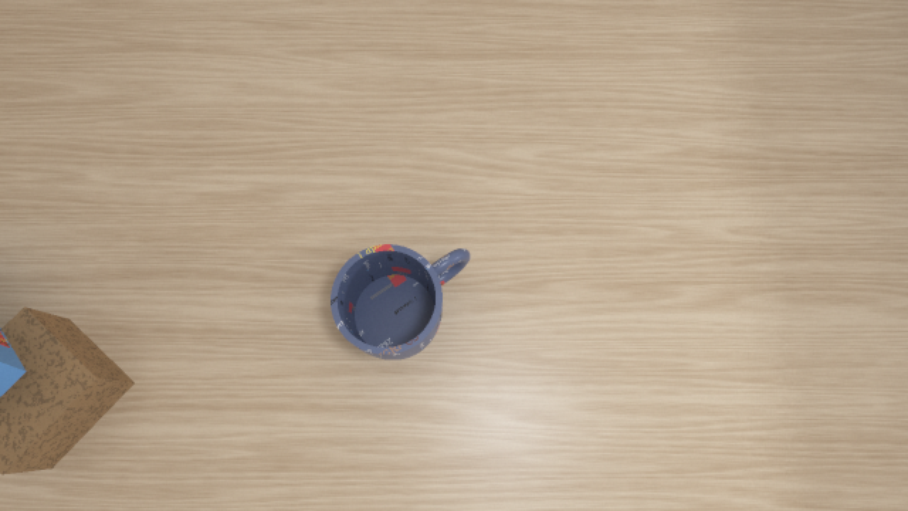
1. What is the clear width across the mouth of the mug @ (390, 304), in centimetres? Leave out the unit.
6.9
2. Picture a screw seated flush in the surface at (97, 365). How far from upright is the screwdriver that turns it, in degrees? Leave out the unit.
90
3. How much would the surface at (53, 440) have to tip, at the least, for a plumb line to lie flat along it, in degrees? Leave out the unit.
0
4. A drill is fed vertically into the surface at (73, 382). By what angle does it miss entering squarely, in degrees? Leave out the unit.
0
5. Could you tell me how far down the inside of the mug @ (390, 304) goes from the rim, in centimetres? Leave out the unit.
6.4
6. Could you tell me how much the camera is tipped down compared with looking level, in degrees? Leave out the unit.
74
